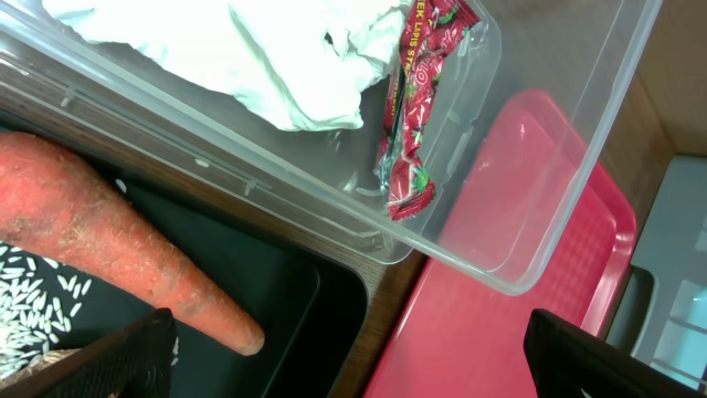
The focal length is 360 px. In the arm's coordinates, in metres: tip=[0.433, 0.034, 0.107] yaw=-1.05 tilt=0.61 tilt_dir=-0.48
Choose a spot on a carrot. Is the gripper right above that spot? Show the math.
Carrot: at (70, 220)
Spot straight below the gripper: (245, 236)
Offset right in the image ≈ -0.069 m
Offset up in the image ≈ 0.021 m
Image right, in the arm's axes = (cos(yaw), sin(yaw)) = (cos(-1.05), sin(-1.05)) = (0.498, -0.867)
Image up, in the arm's axes = (-sin(yaw), cos(yaw)) = (0.867, 0.498)
Move = offset right × image right + offset up × image up = -0.069 × (0.498, -0.867) + 0.021 × (0.867, 0.498) = (-0.016, 0.070) m
Target = tip + move = (0.433, 0.034) + (-0.016, 0.070) = (0.417, 0.104) m
Length of the move = √((-0.016)² + 0.070²) = 0.072 m
Lined up (within 0.02 m)? 0.072 ≥ 0.02, so no
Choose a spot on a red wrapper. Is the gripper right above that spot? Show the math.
Red wrapper: at (440, 18)
Spot straight below the gripper: (245, 236)
Offset right in the image ≈ 0.096 m
Offset up in the image ≈ 0.117 m
Image right, in the arm's axes = (cos(yaw), sin(yaw)) = (cos(-1.05), sin(-1.05)) = (0.498, -0.867)
Image up, in the arm's axes = (-sin(yaw), cos(yaw)) = (0.867, 0.498)
Move = offset right × image right + offset up × image up = 0.096 × (0.498, -0.867) + 0.117 × (0.867, 0.498) = (0.149, -0.025) m
Target = tip + move = (0.433, 0.034) + (0.149, -0.025) = (0.582, 0.009) m
Length of the move = √(0.149² + (-0.025)²) = 0.151 m
Lined up (within 0.02 m)? 0.151 ≥ 0.02, so no
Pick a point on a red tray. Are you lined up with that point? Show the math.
Red tray: at (453, 355)
Spot straight below the gripper: (245, 236)
Offset right in the image ≈ 0.170 m
Offset up in the image ≈ -0.124 m
Image right, in the arm's axes = (cos(yaw), sin(yaw)) = (cos(-1.05), sin(-1.05)) = (0.498, -0.867)
Image up, in the arm's axes = (-sin(yaw), cos(yaw)) = (0.867, 0.498)
Move = offset right × image right + offset up × image up = 0.170 × (0.498, -0.867) + (-0.124) × (0.867, 0.498) = (-0.023, -0.209) m
Target = tip + move = (0.433, 0.034) + (-0.023, -0.209) = (0.410, -0.175) m
Length of the move = √((-0.023)² + (-0.209)²) = 0.210 m
Lined up (within 0.02 m)? 0.210 ≥ 0.02, so no
